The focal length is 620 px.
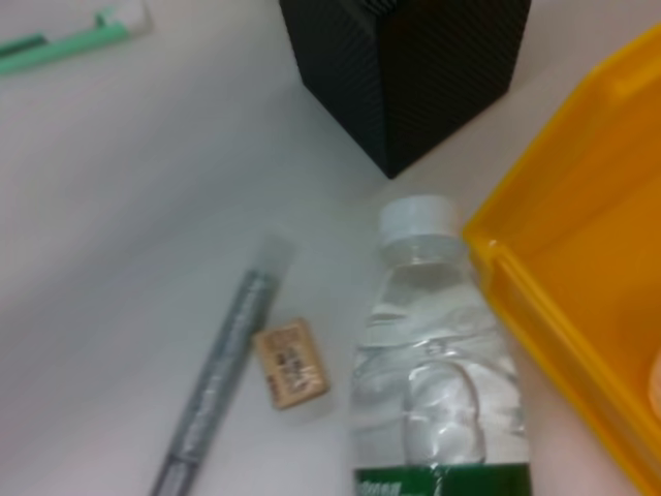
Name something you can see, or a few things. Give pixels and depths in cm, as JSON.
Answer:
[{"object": "knife", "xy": [72, 42], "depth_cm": 33.1}]

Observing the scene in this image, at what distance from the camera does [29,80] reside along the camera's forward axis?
32.9 centimetres

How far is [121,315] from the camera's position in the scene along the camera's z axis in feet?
0.910

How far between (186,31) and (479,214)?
0.672 feet

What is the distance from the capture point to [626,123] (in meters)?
0.179

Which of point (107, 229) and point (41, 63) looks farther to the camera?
point (41, 63)

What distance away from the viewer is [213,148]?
0.303 meters

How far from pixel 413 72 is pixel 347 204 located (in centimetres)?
7.8

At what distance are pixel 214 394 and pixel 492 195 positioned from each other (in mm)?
136

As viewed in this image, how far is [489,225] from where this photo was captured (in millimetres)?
205

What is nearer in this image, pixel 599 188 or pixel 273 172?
pixel 599 188

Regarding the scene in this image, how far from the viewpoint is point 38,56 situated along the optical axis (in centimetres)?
33.1

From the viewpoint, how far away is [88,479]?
0.255m

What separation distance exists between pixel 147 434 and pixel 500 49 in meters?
0.212

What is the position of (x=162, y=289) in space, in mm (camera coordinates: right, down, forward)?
(-78, 18, 280)

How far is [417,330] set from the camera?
213 mm

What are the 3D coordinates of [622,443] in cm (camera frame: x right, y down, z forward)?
(9.5, 6.4, 21.0)

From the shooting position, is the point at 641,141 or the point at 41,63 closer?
the point at 641,141
